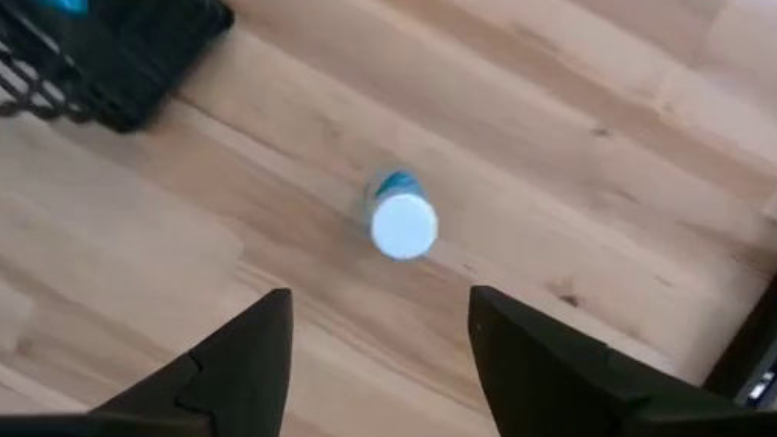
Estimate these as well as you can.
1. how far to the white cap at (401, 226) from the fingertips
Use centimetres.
6.2
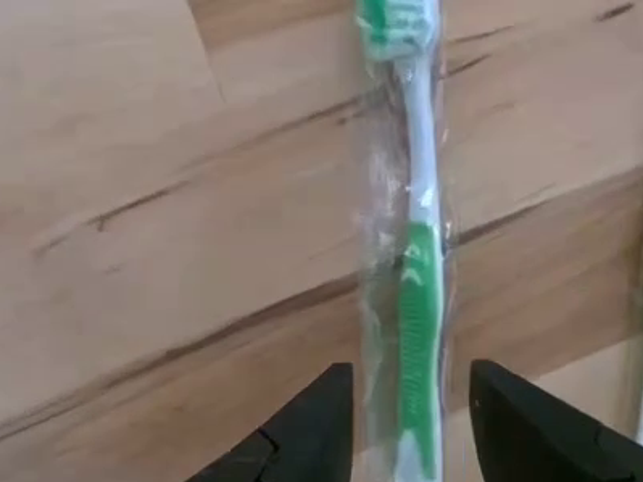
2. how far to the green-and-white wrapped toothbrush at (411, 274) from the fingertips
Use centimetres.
2.5
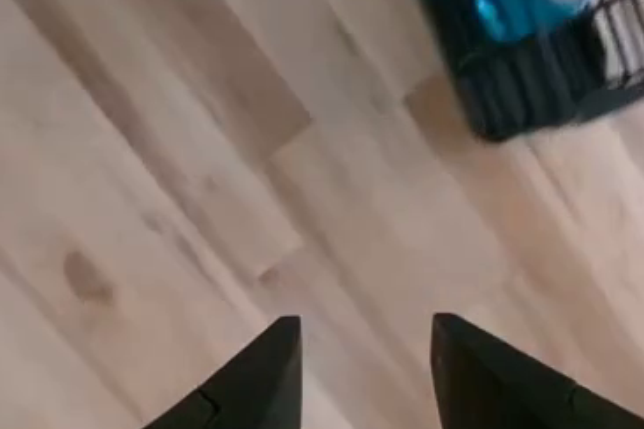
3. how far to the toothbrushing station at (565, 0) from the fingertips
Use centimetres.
18.4
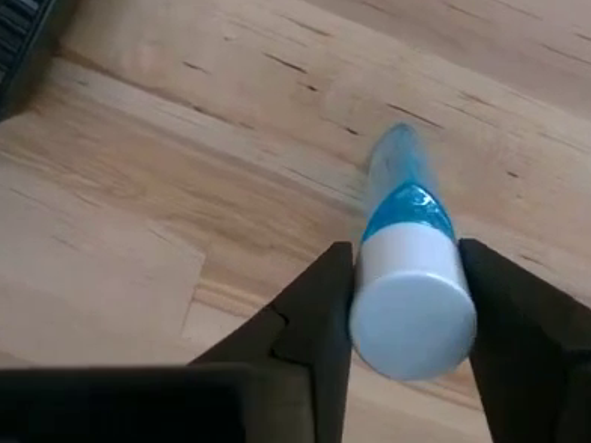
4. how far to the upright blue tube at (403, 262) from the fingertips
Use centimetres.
2.7
